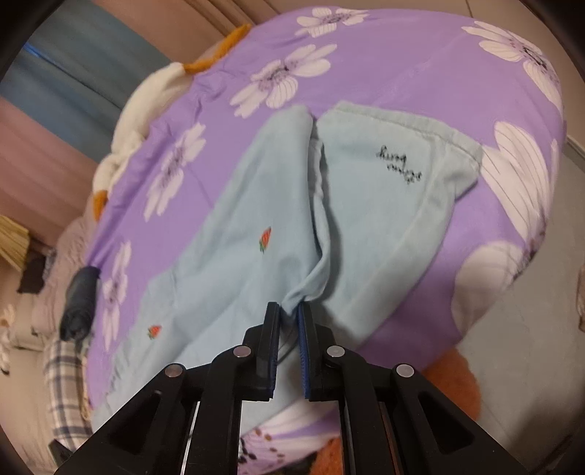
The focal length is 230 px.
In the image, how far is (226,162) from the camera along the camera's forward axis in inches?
10.59

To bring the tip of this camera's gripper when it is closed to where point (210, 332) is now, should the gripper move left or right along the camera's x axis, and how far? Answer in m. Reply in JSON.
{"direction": "left", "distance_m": 0.068}

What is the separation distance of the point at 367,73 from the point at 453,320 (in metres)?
0.254

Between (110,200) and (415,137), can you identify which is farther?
(110,200)

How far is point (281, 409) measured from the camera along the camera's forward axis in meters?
0.118

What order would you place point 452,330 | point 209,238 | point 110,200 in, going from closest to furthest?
1. point 452,330
2. point 209,238
3. point 110,200

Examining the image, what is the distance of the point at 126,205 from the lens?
509 mm

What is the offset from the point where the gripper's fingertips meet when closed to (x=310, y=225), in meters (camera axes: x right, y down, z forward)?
(0.010, -0.052, 0.005)

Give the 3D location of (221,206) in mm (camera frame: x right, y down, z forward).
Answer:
(-64, -40, 194)

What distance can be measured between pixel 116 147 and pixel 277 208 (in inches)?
35.26

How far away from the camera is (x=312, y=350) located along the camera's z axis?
0.257ft

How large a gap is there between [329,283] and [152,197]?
0.466 m

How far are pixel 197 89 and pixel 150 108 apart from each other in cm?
21.7

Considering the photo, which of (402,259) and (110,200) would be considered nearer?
(402,259)

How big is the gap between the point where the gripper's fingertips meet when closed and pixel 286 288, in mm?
15

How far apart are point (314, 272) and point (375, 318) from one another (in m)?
0.043

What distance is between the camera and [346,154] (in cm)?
15.3

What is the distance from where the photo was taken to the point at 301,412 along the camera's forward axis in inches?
4.44

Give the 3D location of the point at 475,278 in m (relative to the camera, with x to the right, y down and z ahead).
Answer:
(0.101, 0.015, 0.094)

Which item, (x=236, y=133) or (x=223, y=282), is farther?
(x=236, y=133)

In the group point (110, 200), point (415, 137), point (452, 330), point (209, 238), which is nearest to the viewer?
point (452, 330)

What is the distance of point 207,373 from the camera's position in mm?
68

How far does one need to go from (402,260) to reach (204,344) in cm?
16.1

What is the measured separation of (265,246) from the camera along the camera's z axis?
0.156 m

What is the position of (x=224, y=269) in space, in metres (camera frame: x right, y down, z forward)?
(-0.054, 0.015, 0.174)

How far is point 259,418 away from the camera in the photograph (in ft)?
0.397

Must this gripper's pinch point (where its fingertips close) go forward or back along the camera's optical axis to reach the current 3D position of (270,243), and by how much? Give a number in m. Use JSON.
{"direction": "forward", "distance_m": 0.024}
